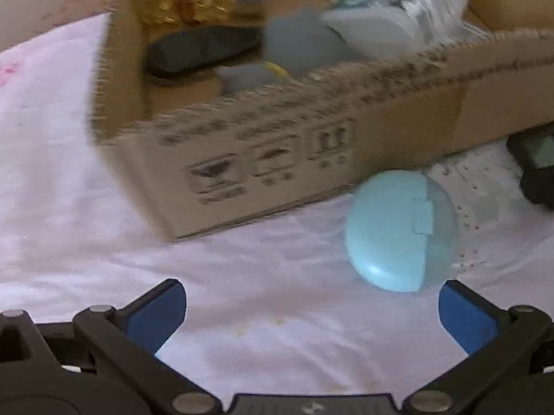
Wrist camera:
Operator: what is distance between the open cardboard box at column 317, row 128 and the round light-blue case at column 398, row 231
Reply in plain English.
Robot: The distance from the open cardboard box at column 317, row 128 to the round light-blue case at column 398, row 231 is 55 mm.
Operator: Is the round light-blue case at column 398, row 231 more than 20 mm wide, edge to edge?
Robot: Yes.
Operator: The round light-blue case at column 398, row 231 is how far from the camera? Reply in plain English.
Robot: In camera coordinates, the round light-blue case at column 398, row 231 has a depth of 167 mm.
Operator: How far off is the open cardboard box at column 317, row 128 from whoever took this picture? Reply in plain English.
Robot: The z-distance from the camera to the open cardboard box at column 317, row 128 is 154 mm.
